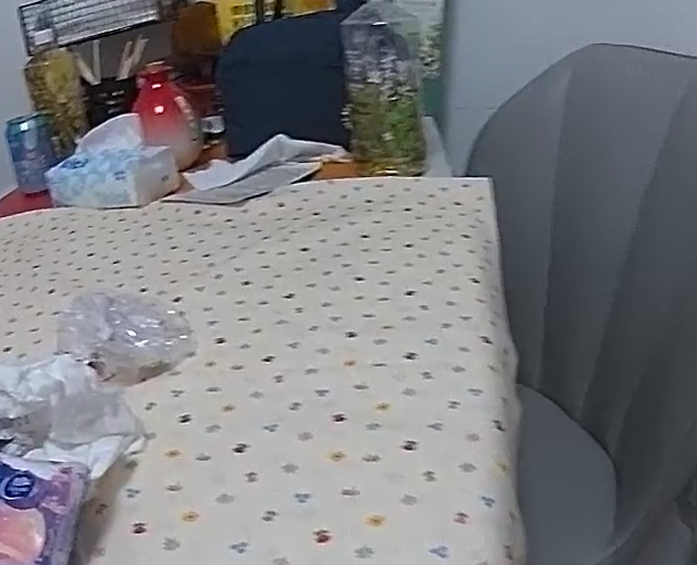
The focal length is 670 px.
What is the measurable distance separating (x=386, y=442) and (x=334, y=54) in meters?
0.573

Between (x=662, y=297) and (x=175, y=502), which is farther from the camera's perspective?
(x=662, y=297)

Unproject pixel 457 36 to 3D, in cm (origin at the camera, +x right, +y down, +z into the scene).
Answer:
(18.5, -42.9, 109.1)

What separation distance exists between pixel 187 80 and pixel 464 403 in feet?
2.937

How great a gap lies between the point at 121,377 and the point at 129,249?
9.47 inches

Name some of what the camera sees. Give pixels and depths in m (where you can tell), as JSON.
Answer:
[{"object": "blue-purple packet", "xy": [21, 525], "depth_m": 0.260}, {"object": "grey chair", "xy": [635, 297], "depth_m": 0.714}, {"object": "clear plastic wrapper", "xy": [124, 329]}]

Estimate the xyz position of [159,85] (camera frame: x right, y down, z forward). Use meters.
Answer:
(-0.247, -0.269, 0.842)

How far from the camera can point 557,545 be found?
0.626 metres

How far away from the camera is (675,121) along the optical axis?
0.684 m

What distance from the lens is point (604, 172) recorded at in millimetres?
764

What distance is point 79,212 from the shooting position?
2.437 ft

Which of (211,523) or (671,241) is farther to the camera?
(671,241)

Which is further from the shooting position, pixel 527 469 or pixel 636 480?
pixel 527 469

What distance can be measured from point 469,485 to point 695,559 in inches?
41.26

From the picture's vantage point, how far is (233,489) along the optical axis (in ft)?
1.043

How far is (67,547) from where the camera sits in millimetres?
263

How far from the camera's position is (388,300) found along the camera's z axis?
0.491 m

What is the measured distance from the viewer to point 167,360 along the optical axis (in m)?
0.424
